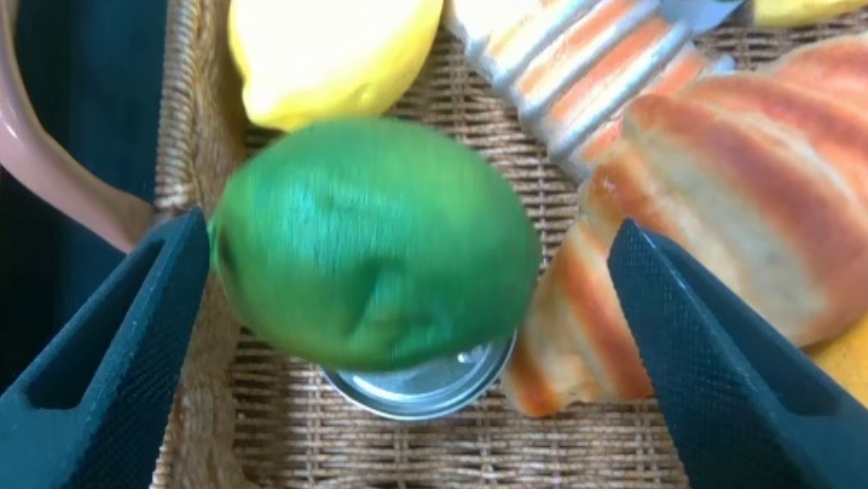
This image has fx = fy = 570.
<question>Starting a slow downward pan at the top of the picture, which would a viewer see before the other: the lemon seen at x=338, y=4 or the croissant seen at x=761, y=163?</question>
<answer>the lemon</answer>
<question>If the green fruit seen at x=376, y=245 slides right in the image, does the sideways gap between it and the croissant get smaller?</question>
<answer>yes</answer>
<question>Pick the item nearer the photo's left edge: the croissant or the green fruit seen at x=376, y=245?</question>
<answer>the green fruit</answer>
